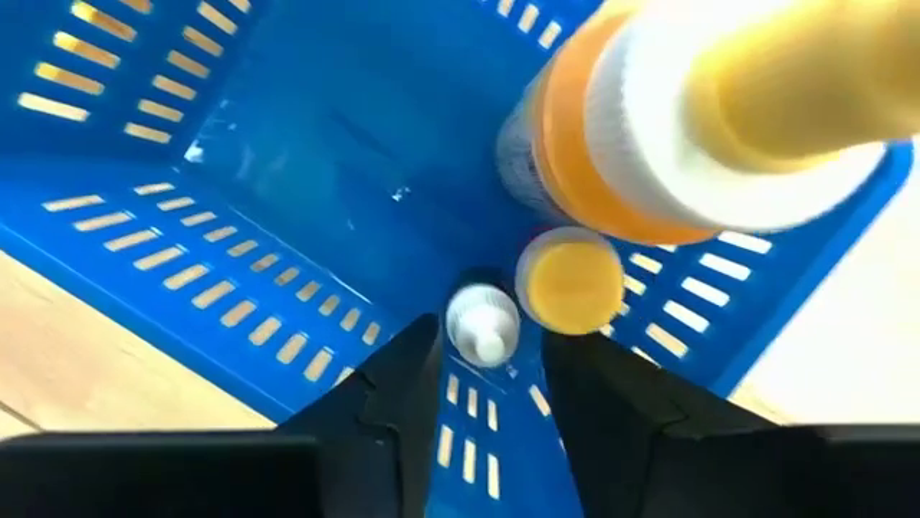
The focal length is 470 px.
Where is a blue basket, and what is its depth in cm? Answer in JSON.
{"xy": [253, 151], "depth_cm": 13.7}
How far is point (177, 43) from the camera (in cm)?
11.3
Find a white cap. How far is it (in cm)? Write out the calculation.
Location: (483, 318)
Edge pixels: (483, 284), (483, 366)
Apparent size = 366 - 284 = 82 px
Actual size ≈ 1.9 cm
Depth = focal length × actual size / apparent size = 470 × 1.9 / 82 = 10.9 cm
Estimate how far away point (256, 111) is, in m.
0.135
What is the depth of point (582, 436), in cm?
8.4
